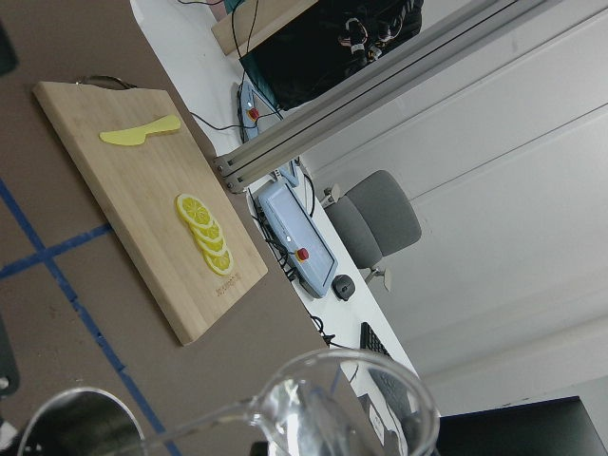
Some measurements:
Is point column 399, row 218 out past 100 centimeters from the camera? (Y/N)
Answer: Y
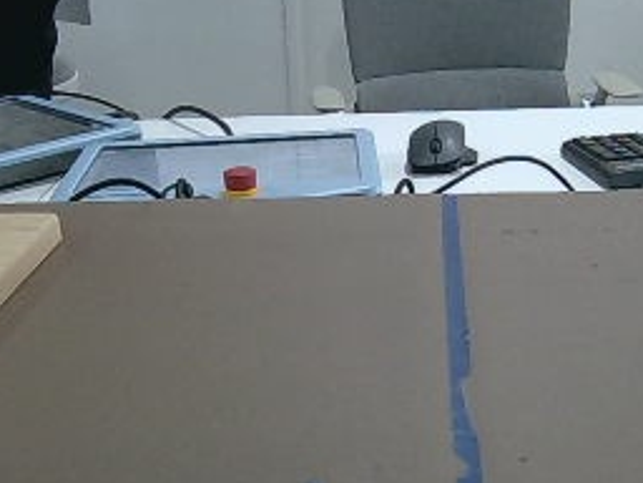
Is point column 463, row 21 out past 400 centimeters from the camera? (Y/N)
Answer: N
